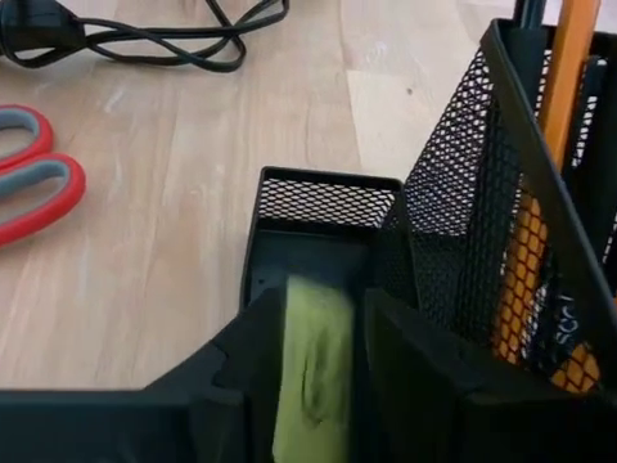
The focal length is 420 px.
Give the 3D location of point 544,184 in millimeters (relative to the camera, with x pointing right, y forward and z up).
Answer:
(43, 79, 9)

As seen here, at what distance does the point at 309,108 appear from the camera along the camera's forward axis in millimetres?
225

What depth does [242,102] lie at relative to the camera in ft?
0.719

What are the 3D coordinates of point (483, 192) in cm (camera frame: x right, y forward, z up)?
(4.2, 10.3, 0.9)

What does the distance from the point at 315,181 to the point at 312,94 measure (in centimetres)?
9.2

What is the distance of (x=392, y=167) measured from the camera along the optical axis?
8.34 inches

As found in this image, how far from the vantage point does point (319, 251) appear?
173mm

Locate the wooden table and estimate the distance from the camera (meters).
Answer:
[152,296], 0.154 meters

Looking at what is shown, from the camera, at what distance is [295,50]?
251mm

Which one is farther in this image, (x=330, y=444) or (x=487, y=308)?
(x=330, y=444)

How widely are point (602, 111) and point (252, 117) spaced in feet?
0.513

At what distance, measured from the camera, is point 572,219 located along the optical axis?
0.234 feet

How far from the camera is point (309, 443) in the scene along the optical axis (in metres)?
0.133

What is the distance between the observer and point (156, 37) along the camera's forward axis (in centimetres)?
21.4

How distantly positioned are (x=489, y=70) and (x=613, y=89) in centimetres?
2.4

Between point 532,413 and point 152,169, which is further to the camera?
point 152,169

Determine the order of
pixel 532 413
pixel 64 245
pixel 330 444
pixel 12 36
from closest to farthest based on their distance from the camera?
1. pixel 532 413
2. pixel 330 444
3. pixel 64 245
4. pixel 12 36

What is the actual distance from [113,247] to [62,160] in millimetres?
42

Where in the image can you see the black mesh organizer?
(316,205)
